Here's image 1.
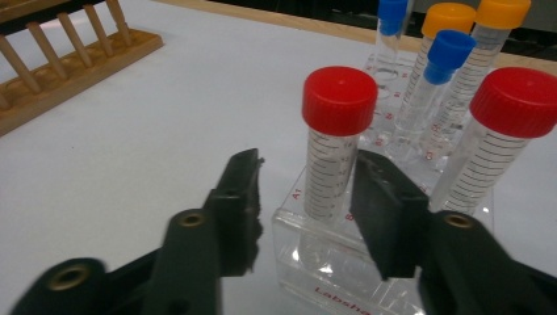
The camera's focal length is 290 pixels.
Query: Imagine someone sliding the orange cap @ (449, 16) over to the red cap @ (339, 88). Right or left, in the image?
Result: Left.
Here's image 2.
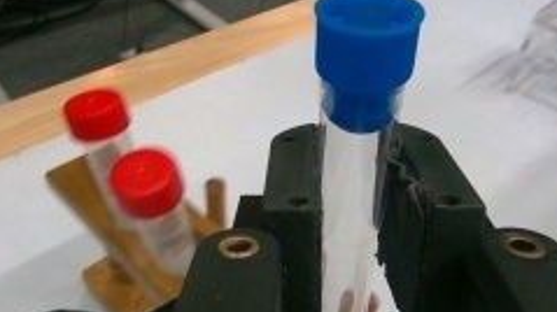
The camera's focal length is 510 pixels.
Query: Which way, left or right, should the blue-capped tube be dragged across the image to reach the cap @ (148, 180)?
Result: Left.
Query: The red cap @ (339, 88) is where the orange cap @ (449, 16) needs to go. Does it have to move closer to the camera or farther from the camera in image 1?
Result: Closer.
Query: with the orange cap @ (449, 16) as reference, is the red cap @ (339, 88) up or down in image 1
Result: Down.
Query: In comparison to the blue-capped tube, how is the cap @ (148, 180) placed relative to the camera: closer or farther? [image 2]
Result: Farther.
